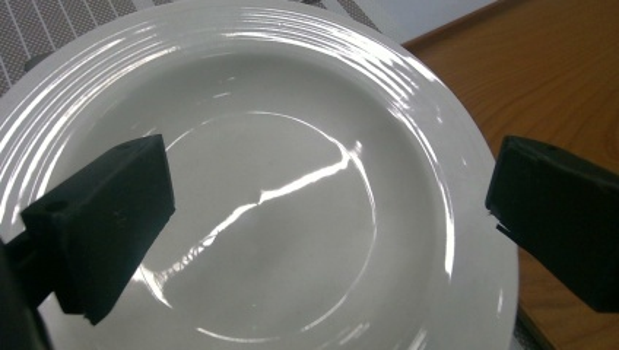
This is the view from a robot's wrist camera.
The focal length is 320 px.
Relative to the camera, the plate at pixel 292,197 sits at a depth of 6 inches.
The depth of the point at 342,314 is 5 inches.
In this image, the depth of the point at 320,257 is roughly 6 inches.
Relative to the camera, the point at 415,251 sits at a depth of 5 inches.
